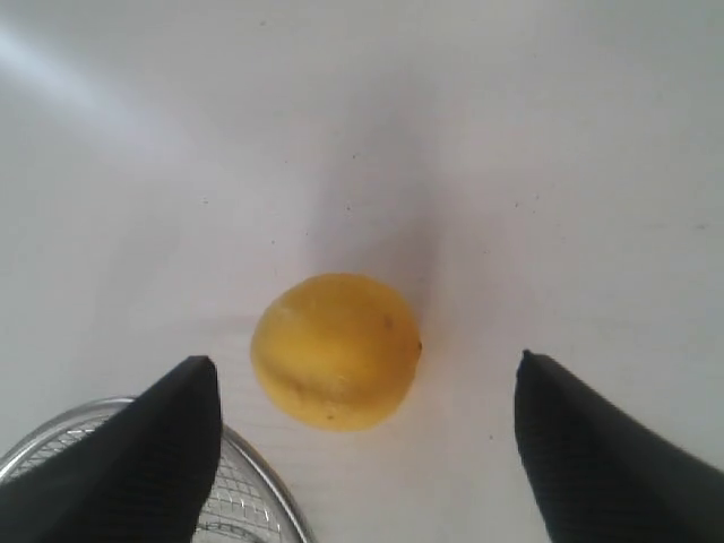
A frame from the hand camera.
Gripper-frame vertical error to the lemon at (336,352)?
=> Down by 22 millimetres
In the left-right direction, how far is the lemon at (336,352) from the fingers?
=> Left by 9 millimetres
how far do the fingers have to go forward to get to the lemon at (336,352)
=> Approximately 53 millimetres
